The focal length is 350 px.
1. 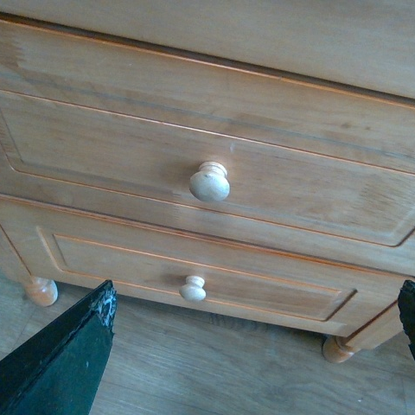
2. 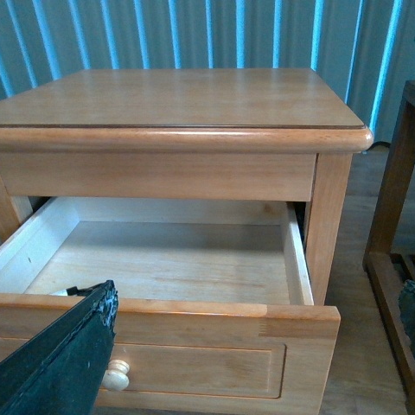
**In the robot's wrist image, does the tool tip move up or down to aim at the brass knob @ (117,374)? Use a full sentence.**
In image space, the end effector points at the brass knob @ (117,374) after moving down.

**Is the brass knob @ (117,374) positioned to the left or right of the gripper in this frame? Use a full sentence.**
To grasp the brass knob @ (117,374), the jaws have to slide left.

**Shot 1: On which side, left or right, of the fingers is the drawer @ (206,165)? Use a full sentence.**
Horizontally, the drawer @ (206,165) is offset from the gripper to the left.

